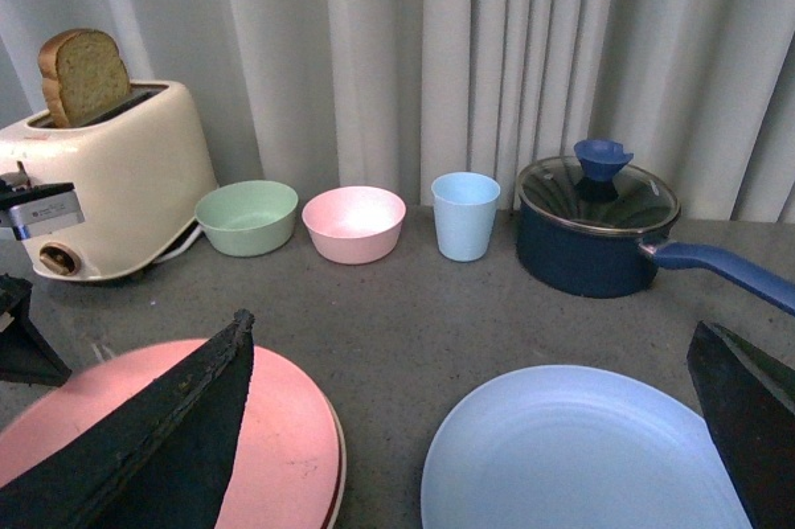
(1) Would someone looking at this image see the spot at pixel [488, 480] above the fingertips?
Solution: No.
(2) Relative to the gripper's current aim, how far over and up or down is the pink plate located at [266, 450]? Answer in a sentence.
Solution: Shift it 0.121 meters left and 0.261 meters down.
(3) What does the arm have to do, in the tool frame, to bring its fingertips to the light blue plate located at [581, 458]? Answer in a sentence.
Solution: Move the gripper 0.106 meters right, 0.271 meters down and 0.166 meters forward.
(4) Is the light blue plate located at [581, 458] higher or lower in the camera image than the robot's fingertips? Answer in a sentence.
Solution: The light blue plate located at [581, 458] is lower in the camera image.
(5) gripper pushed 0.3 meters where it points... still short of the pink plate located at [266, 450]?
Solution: No.
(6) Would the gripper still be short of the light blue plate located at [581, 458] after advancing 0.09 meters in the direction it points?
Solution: Yes.
